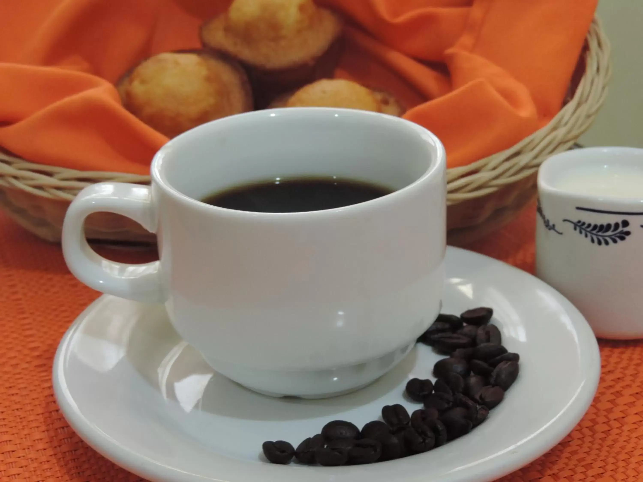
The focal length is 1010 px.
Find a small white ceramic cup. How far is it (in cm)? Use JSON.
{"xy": [286, 259], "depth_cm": 25.3}
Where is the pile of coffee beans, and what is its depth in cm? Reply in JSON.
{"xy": [438, 398], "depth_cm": 27.7}
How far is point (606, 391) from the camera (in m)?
0.301
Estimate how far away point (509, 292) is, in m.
0.320
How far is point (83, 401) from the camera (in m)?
0.269
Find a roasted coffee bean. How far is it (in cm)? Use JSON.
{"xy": [450, 342], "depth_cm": 30.2}
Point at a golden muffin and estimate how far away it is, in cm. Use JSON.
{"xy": [340, 97], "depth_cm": 37.7}
